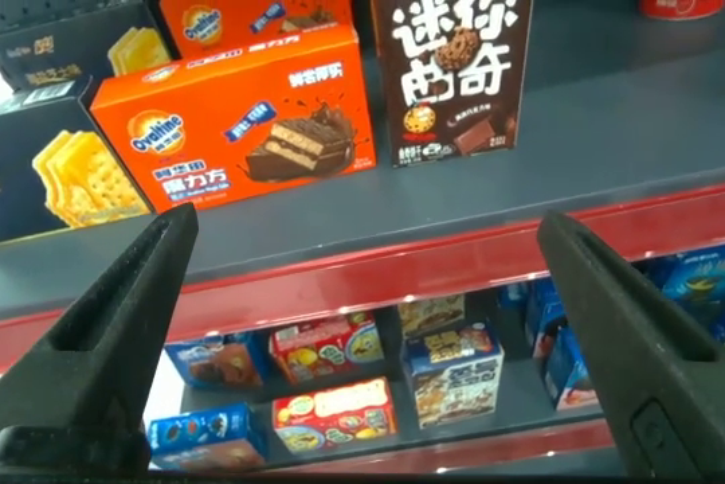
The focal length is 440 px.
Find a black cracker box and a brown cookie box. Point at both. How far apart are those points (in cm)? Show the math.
Black cracker box: pixel (12, 175), depth: about 32.1 cm
Brown cookie box: pixel (454, 74), depth: about 27.9 cm
Offset across the image: about 32.0 cm
Depth offset = 32.1 - 27.9 = 4.2 cm
Straight-line distance = sqrt(offset across the image^2 + depth offset^2) = sqrt(32.0^2 + 4.2^2) = 32.3 cm
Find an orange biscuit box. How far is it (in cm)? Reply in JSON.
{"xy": [239, 128], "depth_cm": 29.5}
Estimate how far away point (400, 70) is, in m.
0.276
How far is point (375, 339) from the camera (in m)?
0.642
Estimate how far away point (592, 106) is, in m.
0.340
